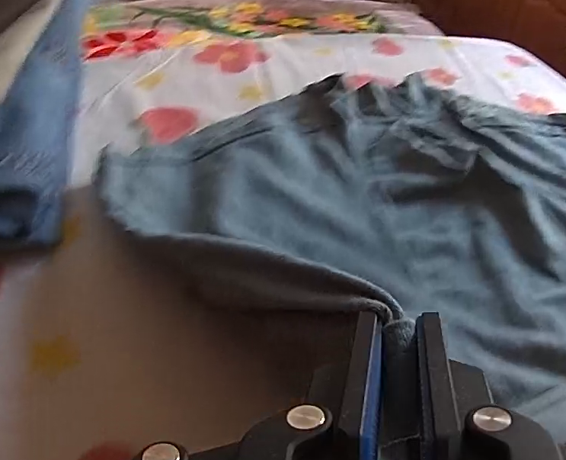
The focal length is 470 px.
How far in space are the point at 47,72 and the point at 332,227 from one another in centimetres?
18.8

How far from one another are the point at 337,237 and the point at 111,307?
12.3cm

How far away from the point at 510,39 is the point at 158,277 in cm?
178.3

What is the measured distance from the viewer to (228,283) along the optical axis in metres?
0.20

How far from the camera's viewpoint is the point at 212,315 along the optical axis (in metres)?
0.22

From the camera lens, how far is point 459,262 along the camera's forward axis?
9.52 inches

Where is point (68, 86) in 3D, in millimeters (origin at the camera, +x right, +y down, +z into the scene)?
(-139, -85, 265)

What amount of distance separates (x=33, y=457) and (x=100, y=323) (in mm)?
73

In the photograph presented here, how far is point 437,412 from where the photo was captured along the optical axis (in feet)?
0.25

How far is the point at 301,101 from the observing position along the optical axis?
352mm

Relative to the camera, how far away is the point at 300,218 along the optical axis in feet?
0.85

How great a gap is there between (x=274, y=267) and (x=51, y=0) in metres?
0.23

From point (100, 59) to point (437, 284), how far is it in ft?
1.18

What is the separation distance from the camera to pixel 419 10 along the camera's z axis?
81.04 inches

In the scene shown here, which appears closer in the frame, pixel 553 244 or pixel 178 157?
pixel 553 244

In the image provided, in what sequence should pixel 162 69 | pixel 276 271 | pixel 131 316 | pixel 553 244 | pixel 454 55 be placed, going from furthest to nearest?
pixel 454 55 > pixel 162 69 > pixel 553 244 > pixel 131 316 > pixel 276 271

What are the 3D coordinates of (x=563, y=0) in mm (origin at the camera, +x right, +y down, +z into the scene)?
(922, -805, 1272)

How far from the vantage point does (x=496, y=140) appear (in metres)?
0.33

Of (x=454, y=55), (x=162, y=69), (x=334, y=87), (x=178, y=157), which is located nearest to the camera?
(x=178, y=157)

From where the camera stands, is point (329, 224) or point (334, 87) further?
point (334, 87)

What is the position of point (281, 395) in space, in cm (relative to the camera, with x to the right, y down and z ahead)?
(-0.3, 6.9, 19.1)

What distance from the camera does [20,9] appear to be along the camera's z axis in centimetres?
22.2

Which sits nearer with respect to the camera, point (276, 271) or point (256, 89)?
point (276, 271)
